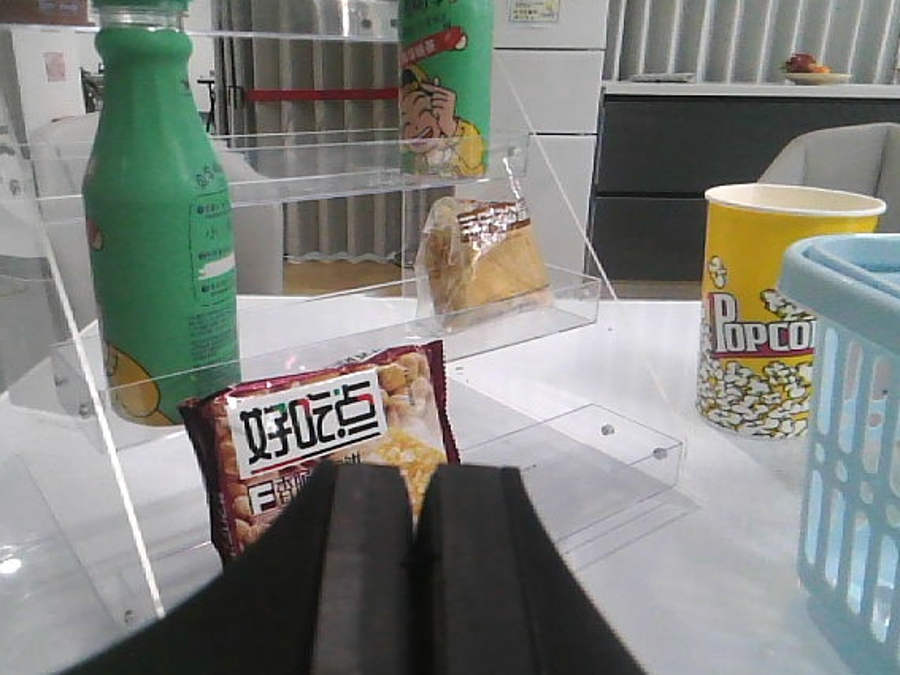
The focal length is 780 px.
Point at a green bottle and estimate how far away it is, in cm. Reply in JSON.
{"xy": [156, 235], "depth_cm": 34.9}
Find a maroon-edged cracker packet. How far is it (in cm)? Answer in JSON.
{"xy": [330, 434], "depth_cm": 37.4}
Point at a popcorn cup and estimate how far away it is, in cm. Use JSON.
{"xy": [767, 307], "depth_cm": 55.7}
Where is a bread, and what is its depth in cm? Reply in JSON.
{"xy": [484, 259], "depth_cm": 49.5}
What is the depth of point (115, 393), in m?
0.379
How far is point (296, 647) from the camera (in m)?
0.074
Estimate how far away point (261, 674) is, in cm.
6.9
